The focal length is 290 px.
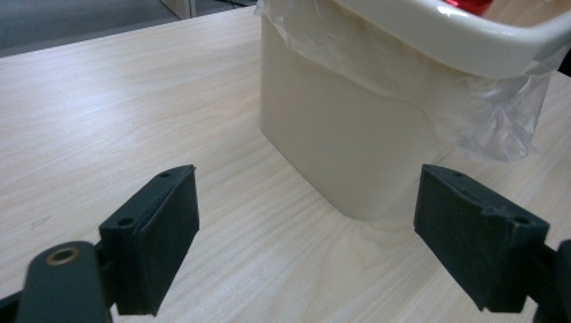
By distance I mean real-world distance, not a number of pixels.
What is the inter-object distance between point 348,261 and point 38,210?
0.21 m

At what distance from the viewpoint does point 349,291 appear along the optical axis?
18.7 centimetres

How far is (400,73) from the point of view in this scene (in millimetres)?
129

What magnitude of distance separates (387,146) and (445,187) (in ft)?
0.27

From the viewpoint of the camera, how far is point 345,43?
0.463ft

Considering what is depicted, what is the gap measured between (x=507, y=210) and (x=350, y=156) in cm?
12.1

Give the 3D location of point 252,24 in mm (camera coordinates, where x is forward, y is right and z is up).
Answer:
(391, -44, 184)

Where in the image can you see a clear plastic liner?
[472,115]

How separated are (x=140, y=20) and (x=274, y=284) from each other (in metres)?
1.81

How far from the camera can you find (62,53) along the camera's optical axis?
30.0cm

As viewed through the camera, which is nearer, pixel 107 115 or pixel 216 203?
pixel 216 203

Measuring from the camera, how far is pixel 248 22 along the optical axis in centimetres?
39.3

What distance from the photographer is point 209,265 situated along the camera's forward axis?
0.19 metres

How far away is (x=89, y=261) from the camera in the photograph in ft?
0.19

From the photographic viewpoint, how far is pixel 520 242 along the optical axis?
6.2cm

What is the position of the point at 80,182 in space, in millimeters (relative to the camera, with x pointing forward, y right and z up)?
(209, -148, -15)

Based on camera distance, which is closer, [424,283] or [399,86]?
[399,86]

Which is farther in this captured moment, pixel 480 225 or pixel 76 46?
pixel 76 46
